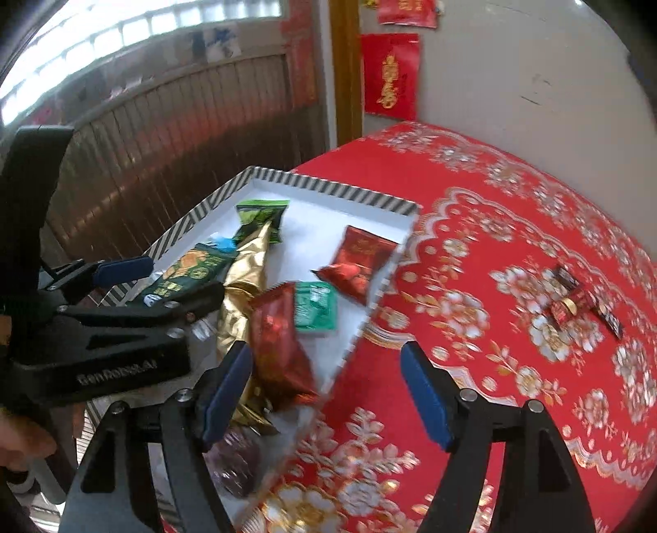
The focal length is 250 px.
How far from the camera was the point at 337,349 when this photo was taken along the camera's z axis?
176mm

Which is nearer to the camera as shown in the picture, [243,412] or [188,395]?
[188,395]

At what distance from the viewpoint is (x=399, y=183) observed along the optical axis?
1.070 ft

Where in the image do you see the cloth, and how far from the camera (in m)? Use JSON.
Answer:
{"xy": [513, 229], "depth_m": 0.257}

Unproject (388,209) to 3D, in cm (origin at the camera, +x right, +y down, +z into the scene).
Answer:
(6.3, -6.8, 24.5)

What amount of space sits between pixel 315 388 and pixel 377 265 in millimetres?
114

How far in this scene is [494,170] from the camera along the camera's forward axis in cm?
36.3

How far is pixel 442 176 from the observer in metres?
0.34

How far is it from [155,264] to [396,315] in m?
0.24

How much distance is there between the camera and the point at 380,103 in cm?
58.0

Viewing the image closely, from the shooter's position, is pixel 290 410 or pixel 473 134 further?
pixel 473 134

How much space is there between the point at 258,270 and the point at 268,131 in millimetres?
473

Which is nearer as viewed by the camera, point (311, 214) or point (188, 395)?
point (188, 395)

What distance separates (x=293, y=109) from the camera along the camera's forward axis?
1.726ft

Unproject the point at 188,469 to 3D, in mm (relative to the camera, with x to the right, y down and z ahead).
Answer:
(-34, 48, 42)

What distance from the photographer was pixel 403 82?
487mm

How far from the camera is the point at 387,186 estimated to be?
32.0 centimetres

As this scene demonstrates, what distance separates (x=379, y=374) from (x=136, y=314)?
15.3 cm
